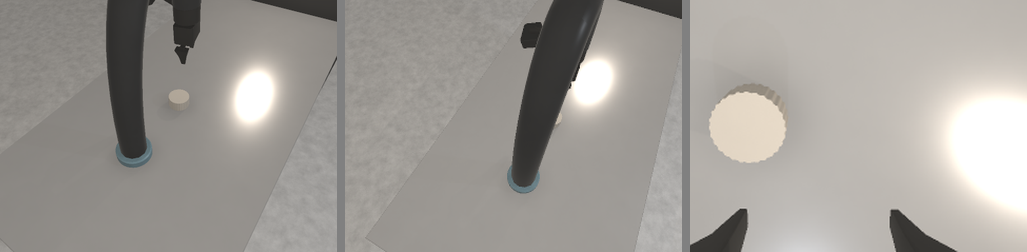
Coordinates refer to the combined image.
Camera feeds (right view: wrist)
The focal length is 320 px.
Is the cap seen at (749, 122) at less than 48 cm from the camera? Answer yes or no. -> Yes.
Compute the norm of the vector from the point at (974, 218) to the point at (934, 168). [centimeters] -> 7.2
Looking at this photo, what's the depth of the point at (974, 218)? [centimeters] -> 33.7
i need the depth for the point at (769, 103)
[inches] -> 9.3
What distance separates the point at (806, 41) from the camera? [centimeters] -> 25.2
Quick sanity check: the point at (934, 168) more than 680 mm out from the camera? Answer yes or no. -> No.
